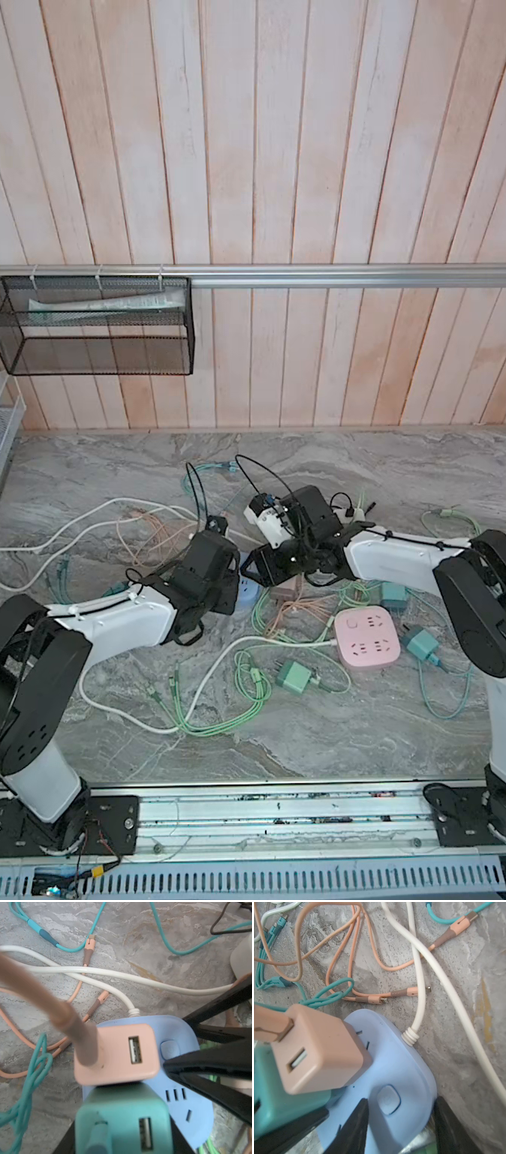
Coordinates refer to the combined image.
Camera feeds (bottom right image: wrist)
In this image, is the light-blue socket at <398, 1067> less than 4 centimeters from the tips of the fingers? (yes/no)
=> yes
